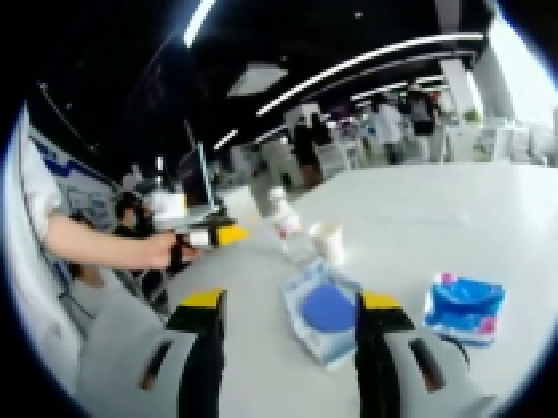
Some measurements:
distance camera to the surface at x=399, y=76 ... 315 centimeters.
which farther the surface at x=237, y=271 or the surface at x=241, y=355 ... The surface at x=237, y=271.
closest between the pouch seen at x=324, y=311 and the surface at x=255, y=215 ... The pouch seen at x=324, y=311.
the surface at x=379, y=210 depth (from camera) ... 52 centimeters.
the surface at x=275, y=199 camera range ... 40 centimeters.
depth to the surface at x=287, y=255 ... 46 centimeters.
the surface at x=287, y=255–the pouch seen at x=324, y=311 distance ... 21 centimeters.
